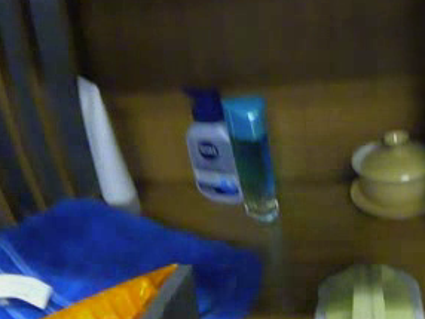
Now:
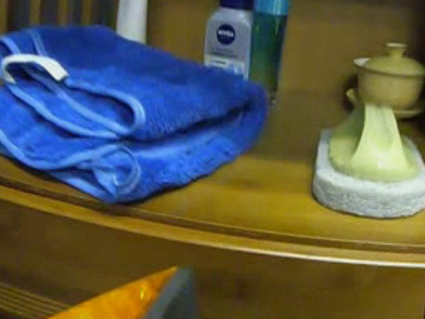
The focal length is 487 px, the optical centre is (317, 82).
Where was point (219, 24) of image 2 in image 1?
[198, 140]
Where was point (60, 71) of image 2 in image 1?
[43, 294]
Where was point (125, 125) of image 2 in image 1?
out of view
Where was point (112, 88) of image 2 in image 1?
out of view
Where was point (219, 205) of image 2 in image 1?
out of view
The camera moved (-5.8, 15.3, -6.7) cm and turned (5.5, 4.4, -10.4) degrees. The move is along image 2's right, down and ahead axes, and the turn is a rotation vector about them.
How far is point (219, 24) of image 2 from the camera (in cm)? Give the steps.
Same point in image 1: (198, 140)
Lens distortion: too large to triangulate
Estimated depth ≈ 52.0 cm
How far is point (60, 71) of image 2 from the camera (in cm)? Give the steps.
Same point in image 1: (43, 294)
Lens distortion: too large to triangulate
Estimated depth ≈ 29.2 cm
